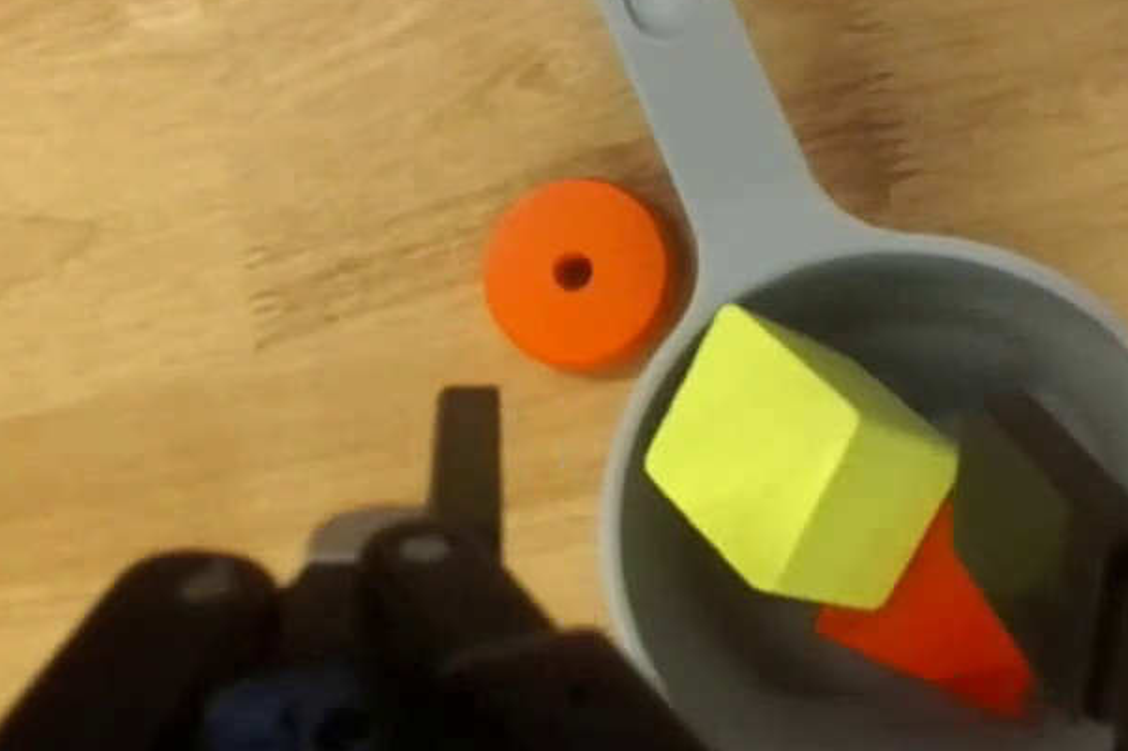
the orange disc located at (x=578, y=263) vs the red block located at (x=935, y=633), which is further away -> the orange disc
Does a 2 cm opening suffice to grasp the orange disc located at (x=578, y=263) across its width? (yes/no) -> no
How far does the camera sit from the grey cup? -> 21.6 cm
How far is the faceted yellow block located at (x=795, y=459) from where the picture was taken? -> 19.2 cm
